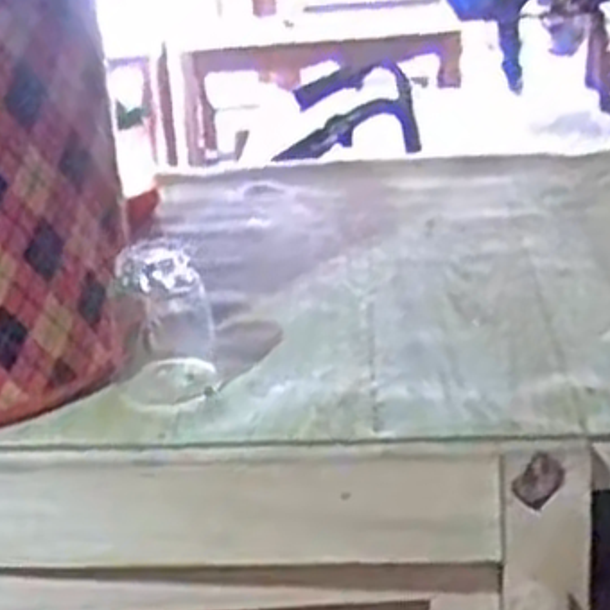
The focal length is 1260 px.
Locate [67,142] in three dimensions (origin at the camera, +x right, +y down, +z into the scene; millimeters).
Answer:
(-152, -104, 796)

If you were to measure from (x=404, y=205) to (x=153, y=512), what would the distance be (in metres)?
0.476

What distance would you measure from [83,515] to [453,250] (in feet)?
1.361

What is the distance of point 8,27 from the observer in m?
0.720

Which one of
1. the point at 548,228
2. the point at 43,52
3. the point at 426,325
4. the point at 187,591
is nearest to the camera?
the point at 43,52

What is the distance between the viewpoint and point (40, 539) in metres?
0.805

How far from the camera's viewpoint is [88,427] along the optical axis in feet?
2.674

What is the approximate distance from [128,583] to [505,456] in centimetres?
25.9

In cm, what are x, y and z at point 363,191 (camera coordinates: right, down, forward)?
(5.5, -10.9, 120.8)

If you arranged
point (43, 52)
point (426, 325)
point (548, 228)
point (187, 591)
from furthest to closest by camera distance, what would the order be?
point (548, 228) → point (426, 325) → point (187, 591) → point (43, 52)

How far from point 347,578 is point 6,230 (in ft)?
1.015

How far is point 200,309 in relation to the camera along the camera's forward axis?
848 mm

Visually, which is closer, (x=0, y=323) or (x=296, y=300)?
(x=0, y=323)

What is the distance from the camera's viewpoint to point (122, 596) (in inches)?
33.09

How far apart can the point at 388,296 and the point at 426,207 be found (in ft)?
0.670

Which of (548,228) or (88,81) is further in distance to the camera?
(548,228)

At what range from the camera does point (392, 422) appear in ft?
2.652

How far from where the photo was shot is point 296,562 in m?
0.793

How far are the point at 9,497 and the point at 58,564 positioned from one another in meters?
0.058

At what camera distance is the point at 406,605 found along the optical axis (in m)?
0.844

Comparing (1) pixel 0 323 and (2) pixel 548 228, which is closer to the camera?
(1) pixel 0 323

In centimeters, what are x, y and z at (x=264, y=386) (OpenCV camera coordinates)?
(-2.7, 5.5, 85.5)

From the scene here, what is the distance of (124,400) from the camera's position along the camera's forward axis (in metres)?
0.830
